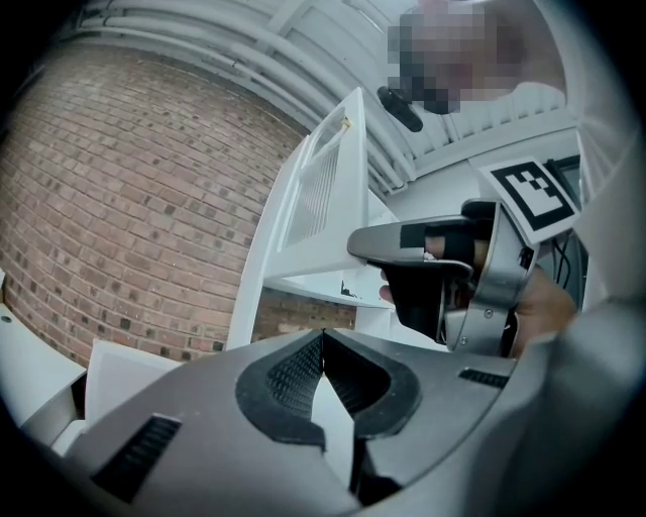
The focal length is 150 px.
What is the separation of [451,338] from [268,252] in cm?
38.9

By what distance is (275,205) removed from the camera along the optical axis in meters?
0.508

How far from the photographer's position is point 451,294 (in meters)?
0.113

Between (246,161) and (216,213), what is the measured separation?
36.0 centimetres

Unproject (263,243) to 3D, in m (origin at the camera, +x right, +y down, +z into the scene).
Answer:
(-0.175, -0.037, 0.441)

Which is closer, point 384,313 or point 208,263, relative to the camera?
point 208,263

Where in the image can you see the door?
(329,191)

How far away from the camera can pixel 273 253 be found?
0.367 metres

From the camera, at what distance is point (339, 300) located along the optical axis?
26.66 inches

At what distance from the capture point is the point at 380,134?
101.7 centimetres

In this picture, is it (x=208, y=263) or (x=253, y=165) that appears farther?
(x=253, y=165)

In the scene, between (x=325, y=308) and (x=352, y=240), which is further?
(x=325, y=308)

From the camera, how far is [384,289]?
154mm

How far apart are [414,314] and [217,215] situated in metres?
0.754

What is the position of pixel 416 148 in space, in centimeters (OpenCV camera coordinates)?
(110.4, -125.9, 140.5)

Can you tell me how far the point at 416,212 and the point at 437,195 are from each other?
298 millimetres

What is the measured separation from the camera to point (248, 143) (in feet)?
2.375

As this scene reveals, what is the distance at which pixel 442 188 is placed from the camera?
129.6 cm
